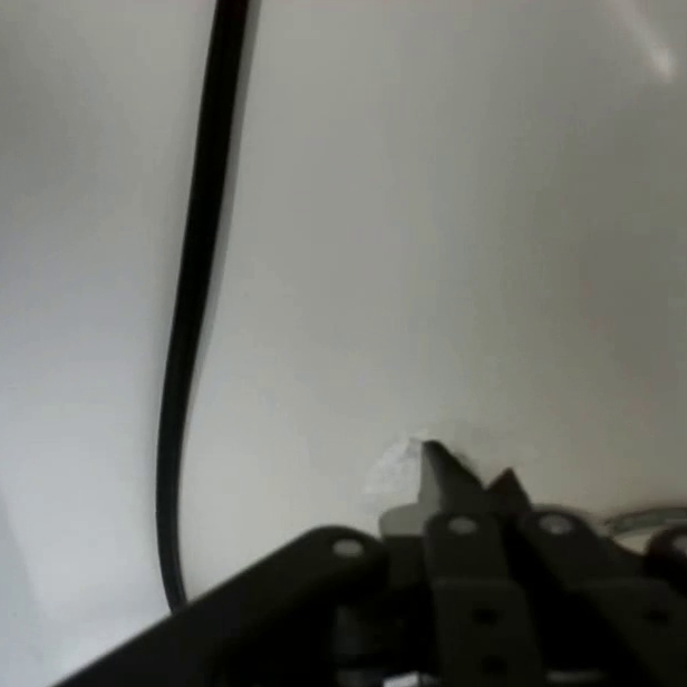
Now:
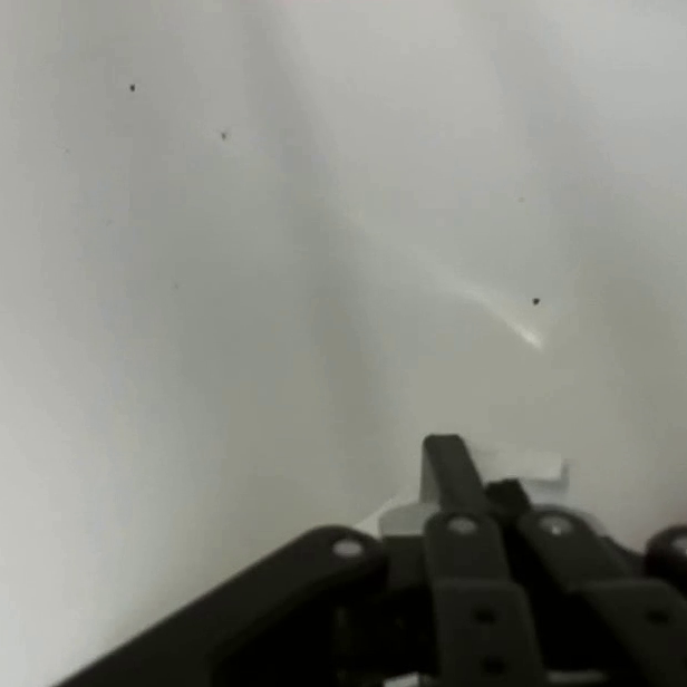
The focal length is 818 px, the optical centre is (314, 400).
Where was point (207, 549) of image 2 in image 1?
[566, 177]
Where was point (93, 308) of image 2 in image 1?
out of view
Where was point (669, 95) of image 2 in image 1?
out of view
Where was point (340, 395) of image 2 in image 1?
out of view
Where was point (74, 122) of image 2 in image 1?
out of view
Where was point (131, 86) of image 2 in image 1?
out of view
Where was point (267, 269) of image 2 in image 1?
out of view
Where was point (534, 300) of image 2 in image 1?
out of view
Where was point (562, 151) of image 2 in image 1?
out of view
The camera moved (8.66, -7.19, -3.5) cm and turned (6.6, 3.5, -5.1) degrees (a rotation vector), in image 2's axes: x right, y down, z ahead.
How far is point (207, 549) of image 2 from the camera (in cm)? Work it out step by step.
Match in image 1: (566, 177)
Lens distortion: small
Without the rotation = (566, 177) rotated by (-6.6, -3.5, 5.1) degrees = (521, 298)
Parallax in x = 521 - 207 = 314 px
Pixels from centre = 521 - 314 = 207 px
Depth = (focal length · move right - pixels from centre · move ahead) / parallax = (818 · 8.66 - 207 · (-3.5)) / 314 = (7083.88 - (-724.5)) / 314 = 7808.38 / 314 = 24.9 cm
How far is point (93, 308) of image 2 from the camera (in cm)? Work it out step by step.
Match in image 1: out of view, so can't triangulate
Depth ≈ 23.1 cm
